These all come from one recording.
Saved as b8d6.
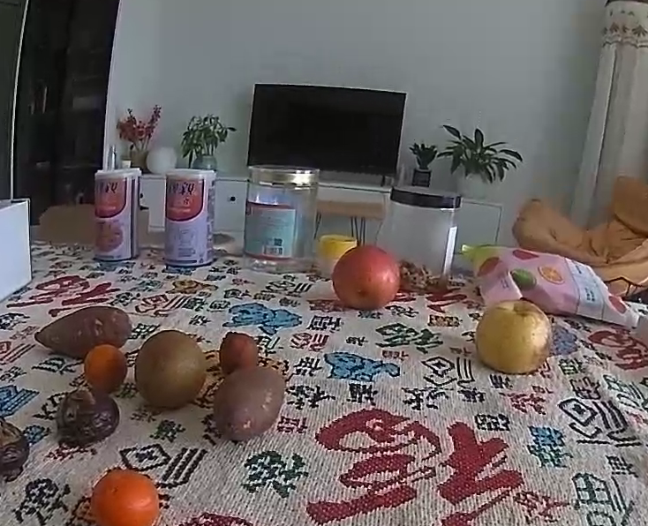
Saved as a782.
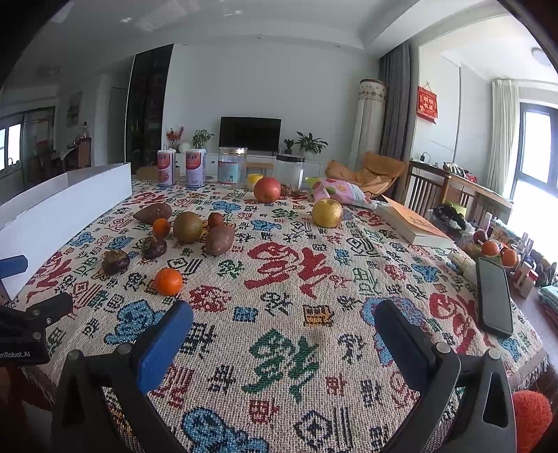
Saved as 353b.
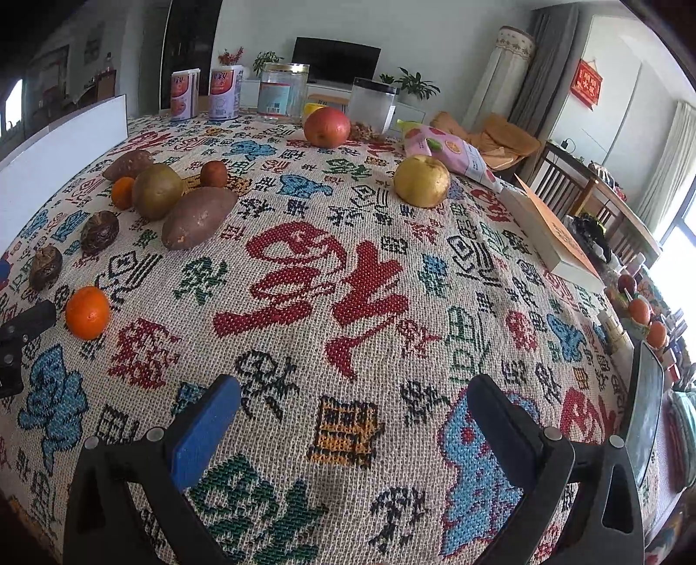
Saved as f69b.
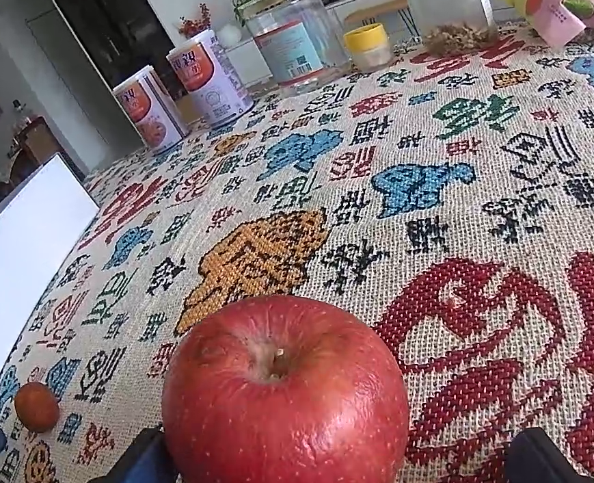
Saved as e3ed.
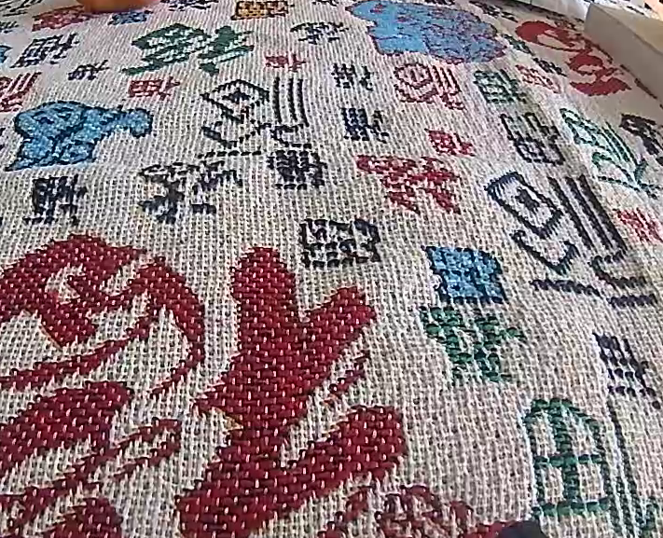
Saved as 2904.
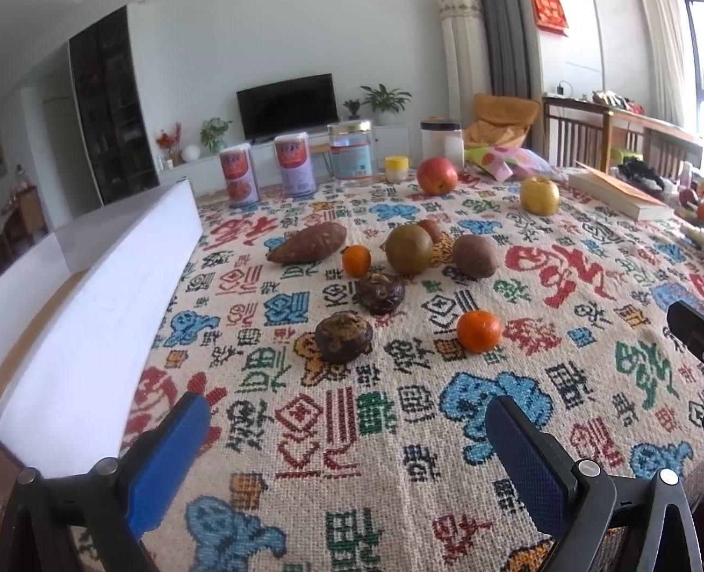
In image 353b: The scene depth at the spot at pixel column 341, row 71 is 1971 mm.
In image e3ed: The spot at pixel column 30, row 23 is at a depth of 297 mm.
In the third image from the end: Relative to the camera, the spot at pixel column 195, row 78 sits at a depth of 473 mm.
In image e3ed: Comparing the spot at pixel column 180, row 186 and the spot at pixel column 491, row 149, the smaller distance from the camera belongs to the spot at pixel column 180, row 186.
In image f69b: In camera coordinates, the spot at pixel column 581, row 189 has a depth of 165 mm.
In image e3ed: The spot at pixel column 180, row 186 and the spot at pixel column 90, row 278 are 44 mm apart.
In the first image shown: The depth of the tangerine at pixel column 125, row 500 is 216 mm.
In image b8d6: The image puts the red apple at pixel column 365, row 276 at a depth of 533 mm.
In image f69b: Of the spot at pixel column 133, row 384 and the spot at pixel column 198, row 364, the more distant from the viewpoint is the spot at pixel column 133, row 384.
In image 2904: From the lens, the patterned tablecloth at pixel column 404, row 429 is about 182 mm away.
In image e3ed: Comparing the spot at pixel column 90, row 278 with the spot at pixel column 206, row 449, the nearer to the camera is the spot at pixel column 206, row 449.
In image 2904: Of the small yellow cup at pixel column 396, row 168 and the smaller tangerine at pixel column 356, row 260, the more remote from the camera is the small yellow cup.
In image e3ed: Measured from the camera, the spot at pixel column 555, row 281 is 170 mm away.
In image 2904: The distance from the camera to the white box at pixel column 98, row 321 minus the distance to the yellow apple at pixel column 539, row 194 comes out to -224 mm.
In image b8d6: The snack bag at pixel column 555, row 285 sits 575 mm from the camera.
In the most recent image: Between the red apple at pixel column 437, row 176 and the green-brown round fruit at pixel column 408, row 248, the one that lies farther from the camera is the red apple.
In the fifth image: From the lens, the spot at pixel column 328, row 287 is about 155 mm away.
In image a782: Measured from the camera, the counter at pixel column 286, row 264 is 298 mm away.
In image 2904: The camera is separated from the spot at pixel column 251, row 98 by 2565 mm.
